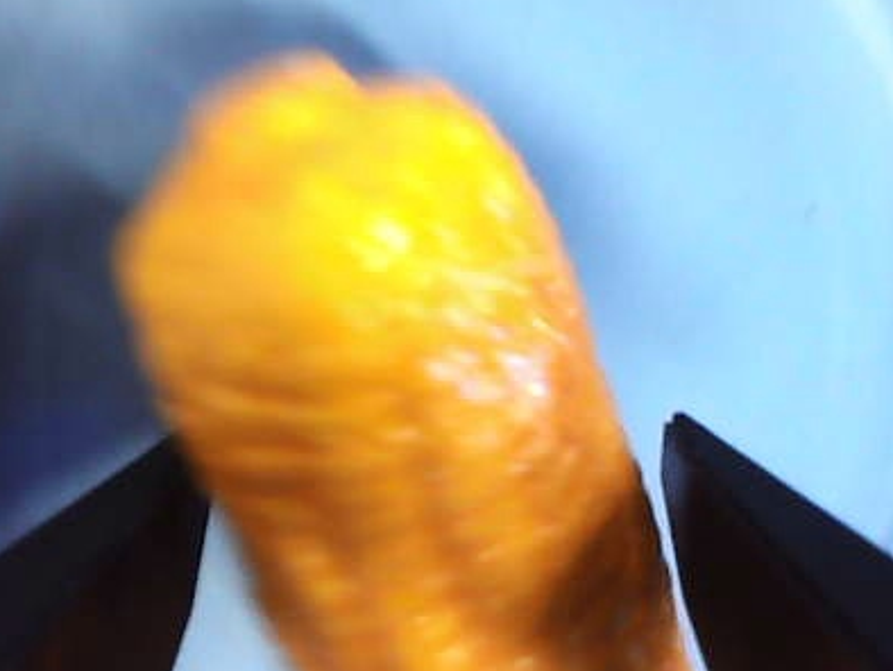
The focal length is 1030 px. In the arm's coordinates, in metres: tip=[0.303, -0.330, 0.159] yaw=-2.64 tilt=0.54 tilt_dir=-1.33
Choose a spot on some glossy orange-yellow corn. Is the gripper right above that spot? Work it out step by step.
Glossy orange-yellow corn: at (377, 381)
Where the gripper would land: (449, 448)
Gap right in the picture ≈ -0.011 m
Gap up in the picture ≈ 0.008 m
Picture right, in the arm's axes = (cos(yaw), sin(yaw)) = (cos(-2.64), sin(-2.64)) = (-0.877, -0.481)
Picture up, in the arm's axes = (-sin(yaw), cos(yaw)) = (0.481, -0.877)
Move = gap right × picture right + gap up × picture up = -0.011 × (-0.877, -0.481) + 0.008 × (0.481, -0.877) = (0.013, -0.002) m
New position = tip + move = (0.303, -0.330) + (0.013, -0.002) = (0.316, -0.332) m
Distance to move = √(0.013² + (-0.002)²) = 0.013 m
Lined up (within 0.02 m)? 0.013 < 0.02, so yes
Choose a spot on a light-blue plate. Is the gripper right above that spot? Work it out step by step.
Light-blue plate: at (832, 155)
Where the gripper would land: (449, 448)
Gap right in the picture ≈ 0.083 m
Gap up in the picture ≈ 0.050 m
Picture right, in the arm's axes = (cos(yaw), sin(yaw)) = (cos(-2.64), sin(-2.64)) = (-0.877, -0.481)
Picture up, in the arm's axes = (-sin(yaw), cos(yaw)) = (0.481, -0.877)
Move = gap right × picture right + gap up × picture up = 0.083 × (-0.877, -0.481) + 0.050 × (0.481, -0.877) = (-0.049, -0.084) m
New position = tip + move = (0.303, -0.330) + (-0.049, -0.084) = (0.254, -0.414) m
Distance to move = √((-0.049)² + (-0.084)²) = 0.097 m
Lined up (within 0.02 m)? 0.097 ≥ 0.02, so no
